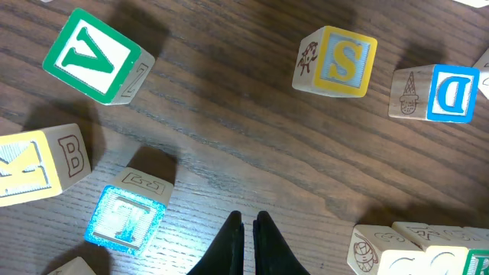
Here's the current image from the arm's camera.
(1) Seen by the camera, which item is not farther left, the blue-lettered cube located at (433, 90) or the yellow-topped cube located at (337, 50)?
[A] the yellow-topped cube [B] the blue-lettered cube
Solution: [B]
(2) Is it untrue that the blue-lettered cube located at (433, 90) is not right of the yellow-topped cube located at (337, 50)?
[A] no [B] yes
Solution: [B]
